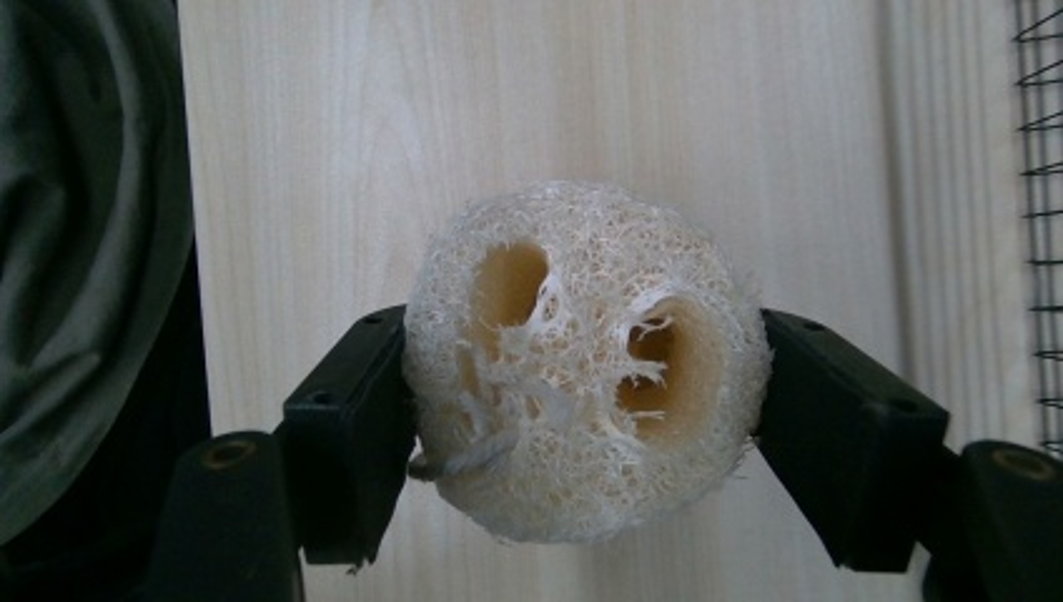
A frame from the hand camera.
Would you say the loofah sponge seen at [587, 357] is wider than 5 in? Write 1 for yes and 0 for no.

0

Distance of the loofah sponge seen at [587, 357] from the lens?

75 mm

